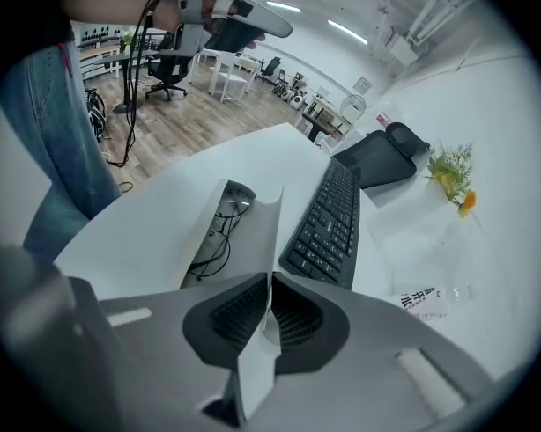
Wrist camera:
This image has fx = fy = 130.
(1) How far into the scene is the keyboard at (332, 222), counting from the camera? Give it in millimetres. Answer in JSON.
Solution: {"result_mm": 248}
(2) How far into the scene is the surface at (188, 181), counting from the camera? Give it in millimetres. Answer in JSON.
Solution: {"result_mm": 170}
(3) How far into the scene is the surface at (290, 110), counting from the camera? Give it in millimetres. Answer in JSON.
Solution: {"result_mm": 2937}
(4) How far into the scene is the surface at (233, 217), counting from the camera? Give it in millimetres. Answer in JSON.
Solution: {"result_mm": 181}
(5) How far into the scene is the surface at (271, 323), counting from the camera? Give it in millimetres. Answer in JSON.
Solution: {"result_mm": 143}
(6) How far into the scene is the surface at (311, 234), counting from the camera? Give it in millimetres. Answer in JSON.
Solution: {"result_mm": 208}
